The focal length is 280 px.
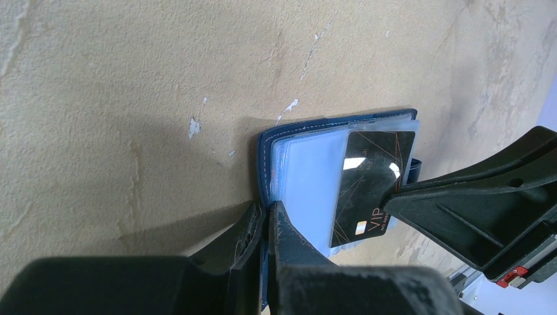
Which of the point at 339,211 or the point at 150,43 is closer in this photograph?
the point at 150,43

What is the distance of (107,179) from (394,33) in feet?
0.602

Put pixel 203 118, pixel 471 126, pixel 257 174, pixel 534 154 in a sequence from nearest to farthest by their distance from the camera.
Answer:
1. pixel 203 118
2. pixel 257 174
3. pixel 534 154
4. pixel 471 126

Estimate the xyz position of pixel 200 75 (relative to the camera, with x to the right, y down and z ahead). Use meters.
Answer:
(-0.033, -0.034, 0.113)

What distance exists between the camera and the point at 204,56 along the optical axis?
11.2 cm

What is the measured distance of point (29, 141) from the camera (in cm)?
8.6

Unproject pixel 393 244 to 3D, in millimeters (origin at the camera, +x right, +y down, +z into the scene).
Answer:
(113, 86, 287)

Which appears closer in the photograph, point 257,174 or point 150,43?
point 150,43

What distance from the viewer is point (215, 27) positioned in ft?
0.364

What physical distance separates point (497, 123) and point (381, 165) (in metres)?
0.311

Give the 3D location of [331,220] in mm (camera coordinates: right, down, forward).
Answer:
(32, 39, 185)

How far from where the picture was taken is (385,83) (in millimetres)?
194

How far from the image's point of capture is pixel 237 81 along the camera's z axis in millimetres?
124

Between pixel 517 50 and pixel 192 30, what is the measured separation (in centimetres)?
42.1

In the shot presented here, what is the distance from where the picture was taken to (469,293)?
60.8cm

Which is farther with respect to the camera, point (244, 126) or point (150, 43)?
point (244, 126)

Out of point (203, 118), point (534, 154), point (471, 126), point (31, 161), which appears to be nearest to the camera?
point (31, 161)

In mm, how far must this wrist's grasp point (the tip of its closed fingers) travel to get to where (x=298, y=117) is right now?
51

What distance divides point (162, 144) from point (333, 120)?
9.8cm

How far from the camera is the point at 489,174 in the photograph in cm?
19.2

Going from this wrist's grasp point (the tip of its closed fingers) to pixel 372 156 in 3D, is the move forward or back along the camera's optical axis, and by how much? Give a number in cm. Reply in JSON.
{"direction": "forward", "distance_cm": 3.7}

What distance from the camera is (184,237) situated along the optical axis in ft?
0.429

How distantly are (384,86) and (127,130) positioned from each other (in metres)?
0.162

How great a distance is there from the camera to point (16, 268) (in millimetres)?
94

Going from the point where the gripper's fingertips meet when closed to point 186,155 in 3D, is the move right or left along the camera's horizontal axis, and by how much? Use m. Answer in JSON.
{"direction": "left", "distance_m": 0.033}

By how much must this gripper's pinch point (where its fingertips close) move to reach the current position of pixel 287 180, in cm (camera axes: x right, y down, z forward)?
(1.0, -1.4, 0.2)

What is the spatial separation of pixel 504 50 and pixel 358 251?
291 millimetres
